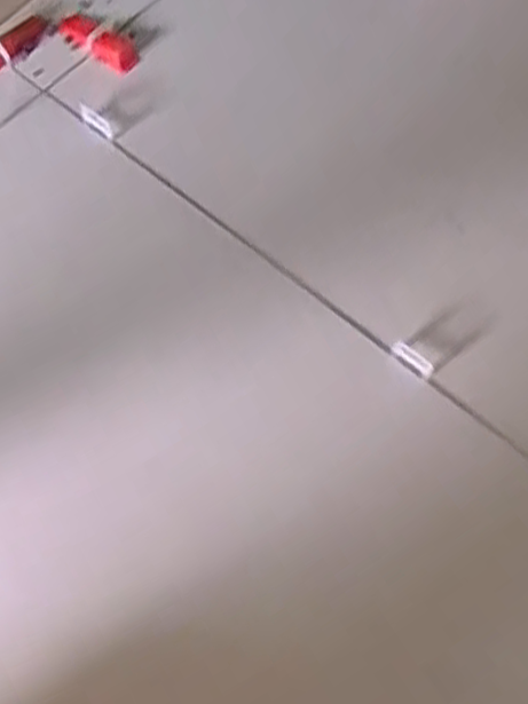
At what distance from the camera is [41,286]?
69.6 centimetres

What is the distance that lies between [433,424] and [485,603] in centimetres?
14.5

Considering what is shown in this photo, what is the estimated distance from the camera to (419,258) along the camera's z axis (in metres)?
0.68

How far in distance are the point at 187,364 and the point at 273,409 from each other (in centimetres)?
8.4

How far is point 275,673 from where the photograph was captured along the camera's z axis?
0.56 meters

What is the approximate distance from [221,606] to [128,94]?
18.81 inches

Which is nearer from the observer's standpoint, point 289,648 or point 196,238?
point 289,648

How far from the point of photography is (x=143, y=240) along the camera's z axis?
0.72 m

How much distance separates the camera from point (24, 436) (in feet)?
1.94

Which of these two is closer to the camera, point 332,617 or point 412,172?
point 332,617

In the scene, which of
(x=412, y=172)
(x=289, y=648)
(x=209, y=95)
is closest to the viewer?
(x=289, y=648)

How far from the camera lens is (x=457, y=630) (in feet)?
1.86

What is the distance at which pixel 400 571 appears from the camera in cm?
57.8

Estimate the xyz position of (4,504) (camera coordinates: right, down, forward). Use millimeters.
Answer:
(-211, 124, 574)

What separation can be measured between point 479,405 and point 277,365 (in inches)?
6.44

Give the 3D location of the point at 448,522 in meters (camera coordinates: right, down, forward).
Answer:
(0.142, 0.134, 0.575)

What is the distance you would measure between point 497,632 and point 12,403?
424mm

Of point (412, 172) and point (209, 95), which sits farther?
point (412, 172)

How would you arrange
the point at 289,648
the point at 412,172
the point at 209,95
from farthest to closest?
the point at 412,172, the point at 209,95, the point at 289,648

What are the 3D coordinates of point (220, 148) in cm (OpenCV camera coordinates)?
(-4.2, -18.1, 71.2)

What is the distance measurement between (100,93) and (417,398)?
41.8 centimetres

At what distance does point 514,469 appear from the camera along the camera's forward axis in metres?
0.57

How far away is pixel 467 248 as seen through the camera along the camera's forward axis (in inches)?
26.98
